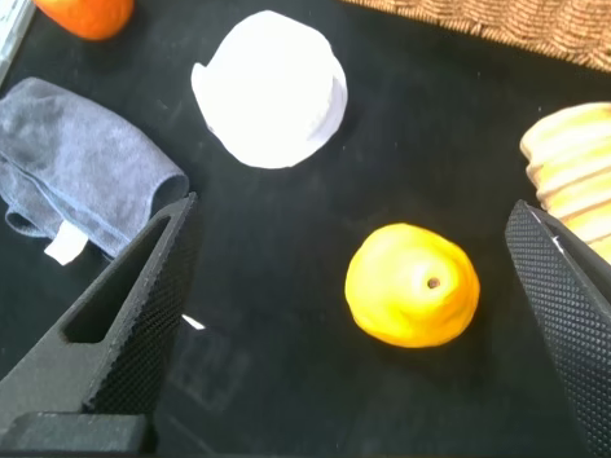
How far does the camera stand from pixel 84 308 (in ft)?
0.279

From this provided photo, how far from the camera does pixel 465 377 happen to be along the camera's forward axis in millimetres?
243

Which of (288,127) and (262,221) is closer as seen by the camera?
(288,127)

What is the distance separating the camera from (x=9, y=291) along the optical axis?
0.366 metres

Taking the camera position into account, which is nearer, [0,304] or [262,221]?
[262,221]

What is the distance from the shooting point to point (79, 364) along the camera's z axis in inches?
2.92

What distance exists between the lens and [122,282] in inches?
3.66

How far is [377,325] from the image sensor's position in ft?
0.727

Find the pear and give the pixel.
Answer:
[414,286]

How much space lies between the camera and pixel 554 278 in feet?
0.318

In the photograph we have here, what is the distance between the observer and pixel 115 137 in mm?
343

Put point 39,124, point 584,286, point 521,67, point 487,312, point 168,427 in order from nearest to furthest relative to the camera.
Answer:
point 584,286
point 487,312
point 521,67
point 168,427
point 39,124

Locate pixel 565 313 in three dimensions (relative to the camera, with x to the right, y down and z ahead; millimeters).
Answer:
(59, 19, 92)

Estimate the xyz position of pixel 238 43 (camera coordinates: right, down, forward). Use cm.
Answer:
(-4.7, -13.1, 29.9)

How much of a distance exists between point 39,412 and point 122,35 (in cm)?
39.9

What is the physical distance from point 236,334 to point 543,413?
0.641 feet

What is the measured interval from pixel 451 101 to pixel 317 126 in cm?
9.1

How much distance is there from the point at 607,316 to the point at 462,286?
0.396 ft
